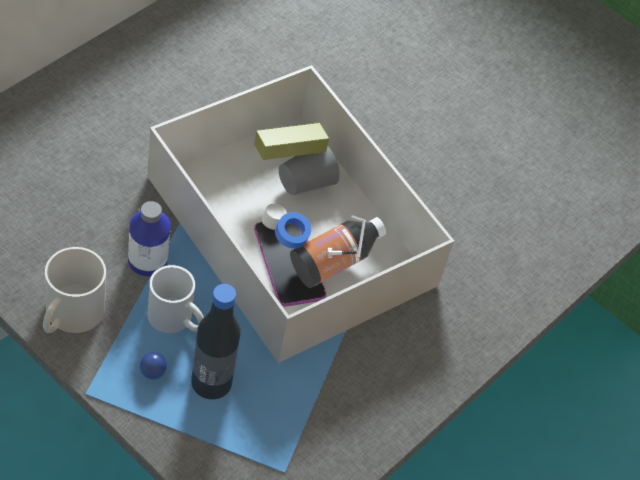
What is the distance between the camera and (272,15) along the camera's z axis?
259.3 centimetres

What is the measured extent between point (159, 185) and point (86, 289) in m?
0.221

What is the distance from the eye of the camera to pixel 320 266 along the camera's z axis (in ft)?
7.178

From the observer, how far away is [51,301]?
2.101 m

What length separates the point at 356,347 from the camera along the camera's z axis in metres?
2.195

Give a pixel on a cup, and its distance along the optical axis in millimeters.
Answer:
(309,172), 2300 millimeters

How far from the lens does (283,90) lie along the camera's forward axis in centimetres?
236.3

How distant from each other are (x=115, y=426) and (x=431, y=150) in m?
0.747

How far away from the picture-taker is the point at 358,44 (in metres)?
2.579

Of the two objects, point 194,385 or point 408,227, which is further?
point 408,227

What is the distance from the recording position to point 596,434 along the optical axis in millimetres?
3018

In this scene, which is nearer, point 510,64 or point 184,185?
point 184,185

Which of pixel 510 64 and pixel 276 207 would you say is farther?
pixel 510 64

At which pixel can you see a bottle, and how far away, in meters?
(216, 346), 1.992 meters

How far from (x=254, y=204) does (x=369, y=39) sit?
446 mm

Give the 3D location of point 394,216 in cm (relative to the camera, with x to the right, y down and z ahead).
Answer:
(11.9, -3.7, 230.9)

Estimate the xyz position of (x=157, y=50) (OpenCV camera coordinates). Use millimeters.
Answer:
(-281, -328, 2504)

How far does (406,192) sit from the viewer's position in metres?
2.246

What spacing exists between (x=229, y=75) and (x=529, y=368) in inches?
40.09
